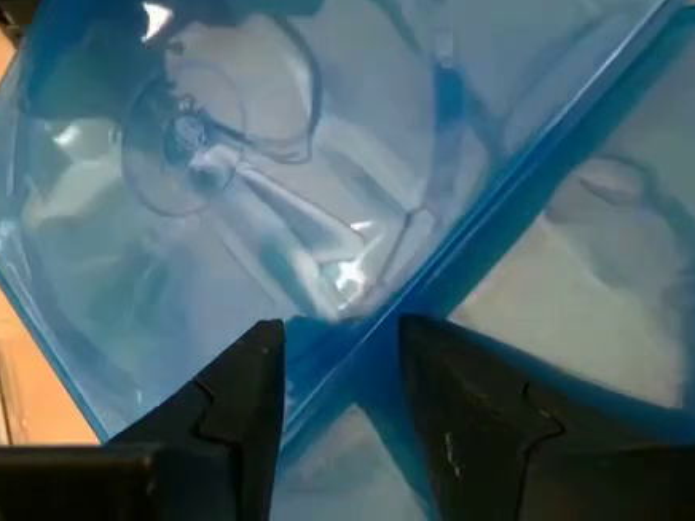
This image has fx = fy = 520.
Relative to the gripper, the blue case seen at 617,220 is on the right.
